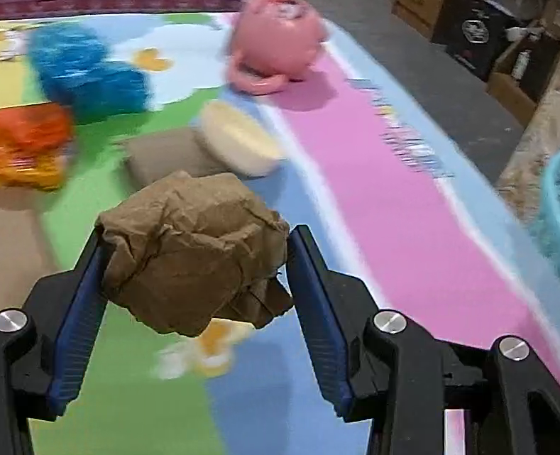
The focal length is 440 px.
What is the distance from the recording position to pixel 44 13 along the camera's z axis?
86.9 cm

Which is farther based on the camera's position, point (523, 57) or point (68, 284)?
point (523, 57)

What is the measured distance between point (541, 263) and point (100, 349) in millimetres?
296

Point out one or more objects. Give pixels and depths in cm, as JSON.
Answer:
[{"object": "crumpled brown paper", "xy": [199, 251], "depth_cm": 10.6}, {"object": "blue plastic wad", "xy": [85, 77], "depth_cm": 25.2}, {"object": "orange wrapper", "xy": [28, 148], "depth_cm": 23.4}, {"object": "pink mug", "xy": [277, 38], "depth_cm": 33.7}, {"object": "tabletop", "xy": [376, 191], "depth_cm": 30.2}]

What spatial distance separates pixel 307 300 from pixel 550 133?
88.8 centimetres

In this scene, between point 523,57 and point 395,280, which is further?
point 523,57

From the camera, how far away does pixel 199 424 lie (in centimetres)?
17.8

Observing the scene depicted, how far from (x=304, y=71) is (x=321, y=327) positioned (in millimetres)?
316

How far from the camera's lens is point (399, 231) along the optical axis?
281 mm

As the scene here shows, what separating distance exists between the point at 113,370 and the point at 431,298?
0.18 metres

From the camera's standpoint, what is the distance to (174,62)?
1.197 ft

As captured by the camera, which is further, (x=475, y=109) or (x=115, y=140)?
(x=475, y=109)

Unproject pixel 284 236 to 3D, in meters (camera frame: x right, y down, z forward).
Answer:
(0.001, 0.002, 0.121)

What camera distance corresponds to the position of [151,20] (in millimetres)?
399

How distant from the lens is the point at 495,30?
1.63m

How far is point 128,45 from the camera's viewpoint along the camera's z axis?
36.1 centimetres

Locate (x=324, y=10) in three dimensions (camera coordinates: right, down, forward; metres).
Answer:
(0.246, -1.037, 1.952)

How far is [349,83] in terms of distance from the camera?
393mm
